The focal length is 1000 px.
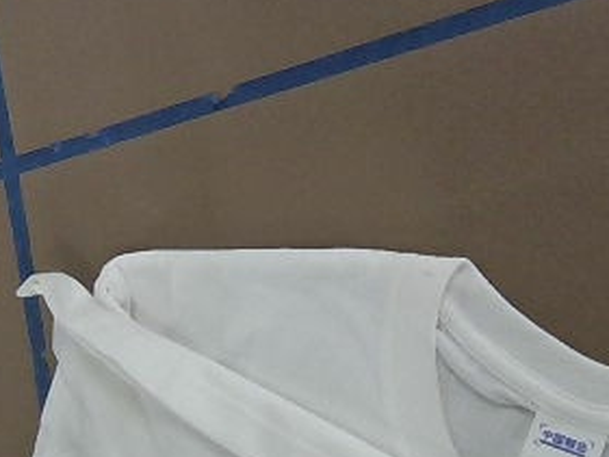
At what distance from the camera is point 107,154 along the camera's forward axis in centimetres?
51.9

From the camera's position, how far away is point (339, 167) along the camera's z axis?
1.539 ft

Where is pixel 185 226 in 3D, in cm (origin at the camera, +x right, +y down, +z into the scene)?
(-5.9, -0.1, 49.7)

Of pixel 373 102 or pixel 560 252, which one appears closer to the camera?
pixel 560 252

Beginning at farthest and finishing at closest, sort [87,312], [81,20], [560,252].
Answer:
[81,20] > [87,312] > [560,252]

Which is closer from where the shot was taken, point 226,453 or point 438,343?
point 438,343

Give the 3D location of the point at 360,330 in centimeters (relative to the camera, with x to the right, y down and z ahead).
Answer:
(2.6, 4.7, 45.5)

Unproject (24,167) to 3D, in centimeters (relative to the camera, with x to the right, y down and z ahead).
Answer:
(-14.9, -3.2, 53.8)

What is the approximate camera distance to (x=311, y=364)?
0.461 m

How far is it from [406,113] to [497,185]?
0.176 feet

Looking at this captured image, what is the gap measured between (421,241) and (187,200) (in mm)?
122

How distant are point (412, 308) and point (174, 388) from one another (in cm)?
12.6

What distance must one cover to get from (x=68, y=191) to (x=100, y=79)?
0.060 m

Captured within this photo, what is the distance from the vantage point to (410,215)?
1.488 feet

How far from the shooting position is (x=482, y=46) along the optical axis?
0.450m

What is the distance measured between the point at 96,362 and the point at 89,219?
0.244 feet

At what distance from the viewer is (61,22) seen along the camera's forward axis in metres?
0.537

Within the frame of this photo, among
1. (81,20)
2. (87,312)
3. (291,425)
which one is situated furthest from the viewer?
(81,20)

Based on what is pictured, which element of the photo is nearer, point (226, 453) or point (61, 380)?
point (226, 453)

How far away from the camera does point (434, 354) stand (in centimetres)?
44.2

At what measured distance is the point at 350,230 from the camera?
0.464 m

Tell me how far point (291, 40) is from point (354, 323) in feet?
0.456

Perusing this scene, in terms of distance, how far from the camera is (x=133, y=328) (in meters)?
0.495
